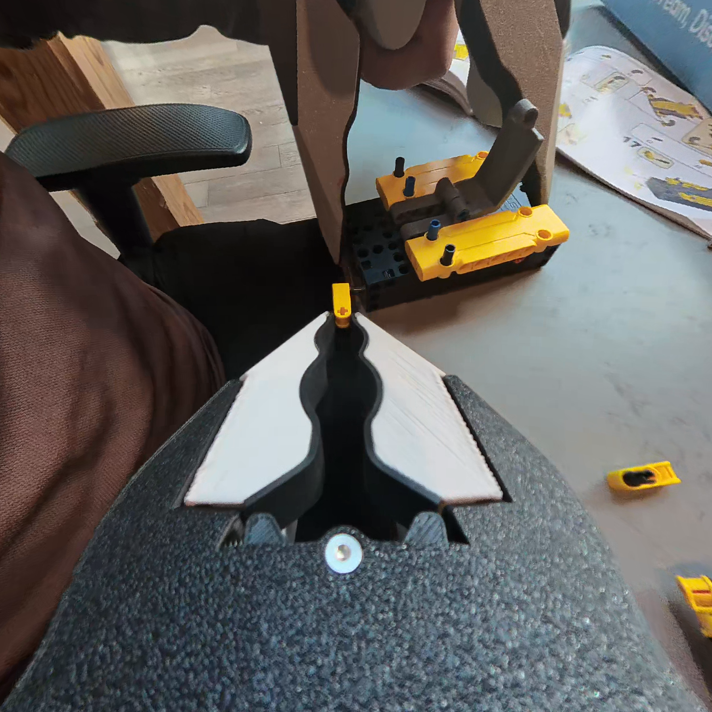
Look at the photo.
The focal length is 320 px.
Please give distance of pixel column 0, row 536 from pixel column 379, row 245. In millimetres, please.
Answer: 195 millimetres
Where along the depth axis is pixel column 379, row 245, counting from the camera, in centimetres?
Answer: 16 centimetres
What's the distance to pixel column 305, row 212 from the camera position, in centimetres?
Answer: 118 centimetres
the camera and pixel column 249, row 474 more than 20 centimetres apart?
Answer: no
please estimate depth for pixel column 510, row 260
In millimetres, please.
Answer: 152 millimetres
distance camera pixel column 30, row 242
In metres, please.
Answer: 0.16 metres
